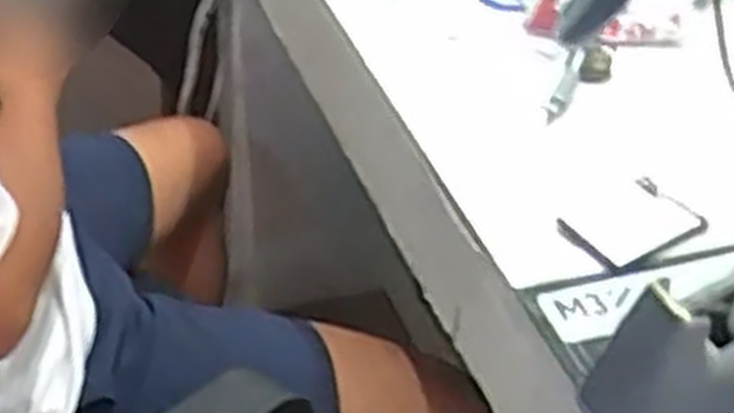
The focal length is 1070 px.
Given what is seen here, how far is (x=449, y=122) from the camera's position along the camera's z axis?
1049mm

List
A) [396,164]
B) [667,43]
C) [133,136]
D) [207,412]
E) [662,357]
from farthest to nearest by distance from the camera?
1. [133,136]
2. [667,43]
3. [396,164]
4. [207,412]
5. [662,357]

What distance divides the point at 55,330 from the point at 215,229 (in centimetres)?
44.8

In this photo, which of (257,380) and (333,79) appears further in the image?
(333,79)

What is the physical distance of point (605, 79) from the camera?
96.1 centimetres

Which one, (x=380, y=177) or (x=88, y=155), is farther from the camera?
(x=88, y=155)

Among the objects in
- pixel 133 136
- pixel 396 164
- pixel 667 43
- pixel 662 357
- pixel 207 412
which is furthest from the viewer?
pixel 133 136

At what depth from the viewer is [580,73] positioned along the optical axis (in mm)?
937

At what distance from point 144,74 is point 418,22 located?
2.549ft

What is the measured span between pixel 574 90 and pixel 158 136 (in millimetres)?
472

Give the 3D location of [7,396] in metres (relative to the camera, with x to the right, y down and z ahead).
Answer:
(-0.257, 0.136, 0.737)

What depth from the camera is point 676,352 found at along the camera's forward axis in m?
0.63

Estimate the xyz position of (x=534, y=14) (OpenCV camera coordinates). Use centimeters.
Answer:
(14.6, -16.8, 97.7)

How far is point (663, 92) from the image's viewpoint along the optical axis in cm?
94.7

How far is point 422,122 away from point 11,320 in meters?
0.50

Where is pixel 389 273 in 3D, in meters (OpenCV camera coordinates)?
(0.033, 0.101, 1.627)

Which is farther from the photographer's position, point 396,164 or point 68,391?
point 396,164

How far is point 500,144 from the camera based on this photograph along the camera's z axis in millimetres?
1016

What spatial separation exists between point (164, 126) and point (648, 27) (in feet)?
1.67

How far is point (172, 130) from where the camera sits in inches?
46.22

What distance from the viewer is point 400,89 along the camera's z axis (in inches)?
42.86

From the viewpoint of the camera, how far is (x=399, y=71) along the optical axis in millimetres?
1082

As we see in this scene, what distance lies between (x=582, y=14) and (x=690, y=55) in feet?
1.56
